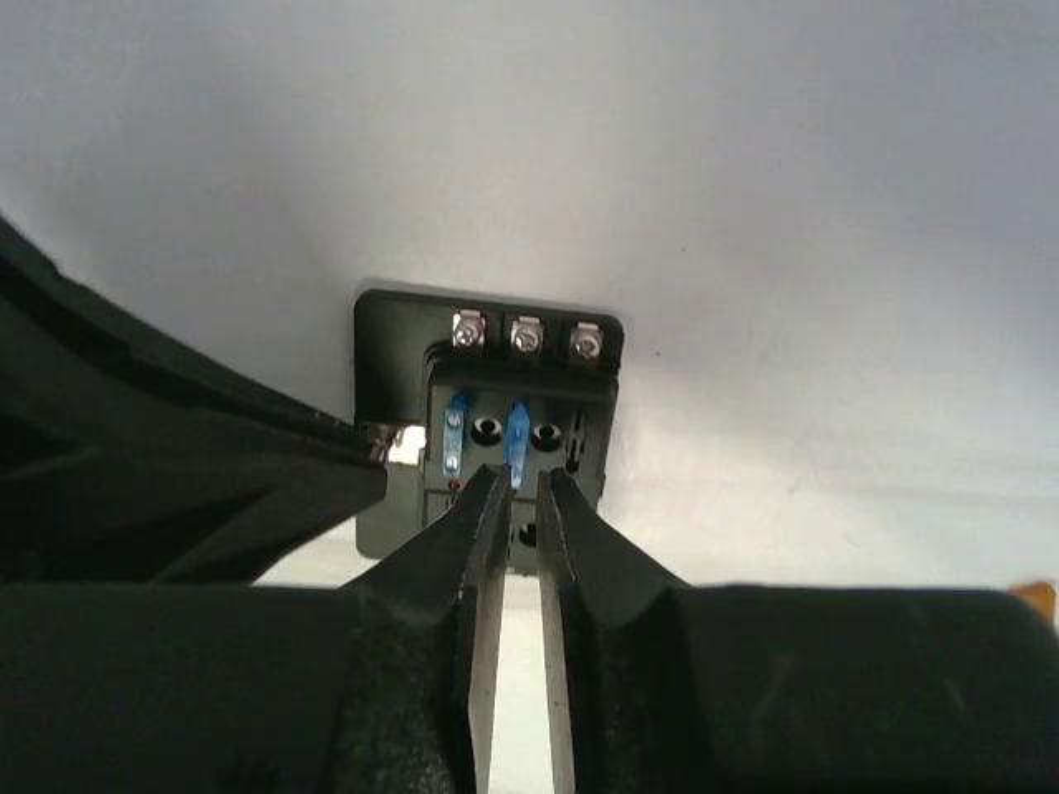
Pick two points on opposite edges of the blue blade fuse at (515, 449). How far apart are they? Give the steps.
Physical size ≈ 2.3 cm
Edge pixels: (512, 487), (520, 401)
Size in the image = √((520 - 512)² + (487 - 401)²) = 86 px
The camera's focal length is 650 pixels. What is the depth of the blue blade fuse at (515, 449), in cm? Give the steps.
Depth = focal length · physical size / size in the image = 650 · 2.3 / 86 = 17.4 cm
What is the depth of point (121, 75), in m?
0.15
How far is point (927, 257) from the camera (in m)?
0.16
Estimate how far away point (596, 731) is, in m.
0.06
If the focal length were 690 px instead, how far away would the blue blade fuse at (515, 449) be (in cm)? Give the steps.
Depth = focal length · physical size / size in the image = 690 · 2.3 / 86 = 18.5 cm
